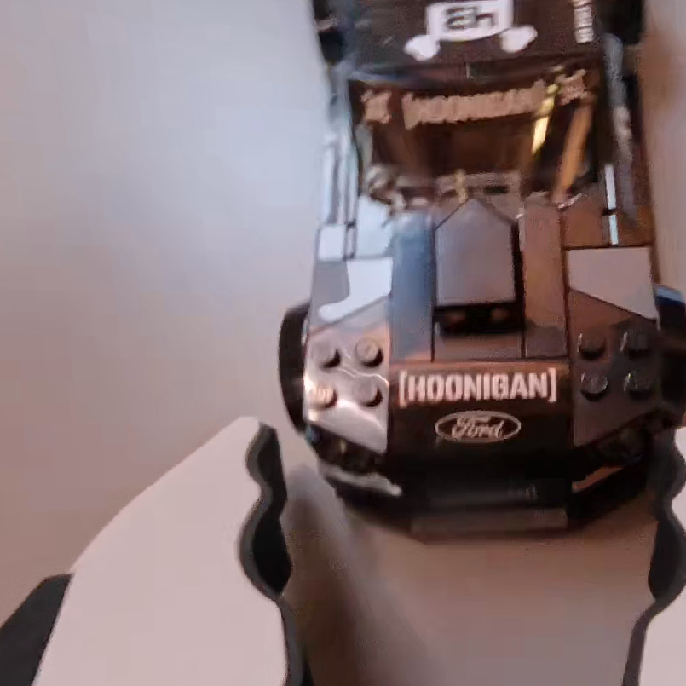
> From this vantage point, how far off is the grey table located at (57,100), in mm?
219 mm.
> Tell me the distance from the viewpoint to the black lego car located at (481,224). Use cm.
About 13.0 cm.
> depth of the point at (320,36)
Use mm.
About 180 mm from the camera.
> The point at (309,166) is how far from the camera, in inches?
The point at (309,166) sits about 7.5 in away.
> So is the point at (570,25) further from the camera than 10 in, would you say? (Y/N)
N
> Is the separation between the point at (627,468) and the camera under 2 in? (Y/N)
N
